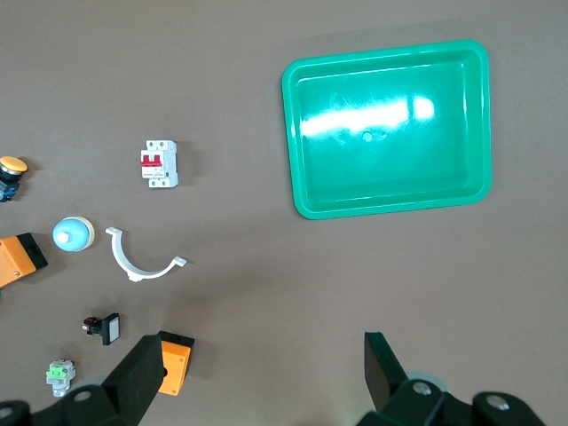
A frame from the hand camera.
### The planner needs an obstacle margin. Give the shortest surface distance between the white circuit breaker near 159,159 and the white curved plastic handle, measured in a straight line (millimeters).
109

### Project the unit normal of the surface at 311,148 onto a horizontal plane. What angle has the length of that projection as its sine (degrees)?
0

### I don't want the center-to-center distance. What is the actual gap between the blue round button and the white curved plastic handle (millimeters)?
26

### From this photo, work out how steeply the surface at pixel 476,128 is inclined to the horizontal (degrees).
52

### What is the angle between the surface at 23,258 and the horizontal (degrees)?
85

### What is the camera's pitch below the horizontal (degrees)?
81

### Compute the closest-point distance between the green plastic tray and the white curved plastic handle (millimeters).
227

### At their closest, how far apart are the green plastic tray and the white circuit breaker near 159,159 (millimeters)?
191

